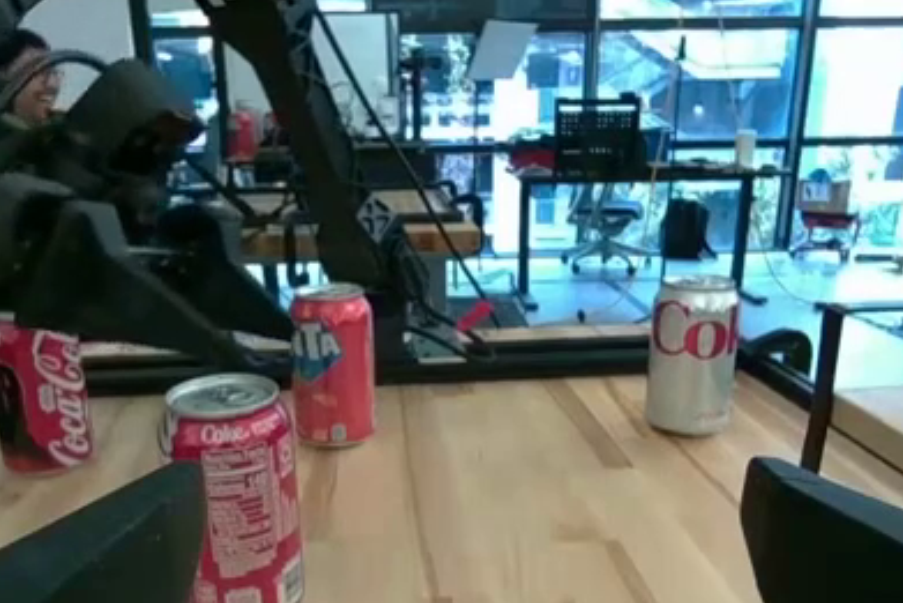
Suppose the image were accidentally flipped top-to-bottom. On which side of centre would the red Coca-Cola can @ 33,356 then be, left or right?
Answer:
left
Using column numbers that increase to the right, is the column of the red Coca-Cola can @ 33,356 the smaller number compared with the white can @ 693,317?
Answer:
yes
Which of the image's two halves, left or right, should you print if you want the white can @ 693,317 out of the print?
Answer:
left
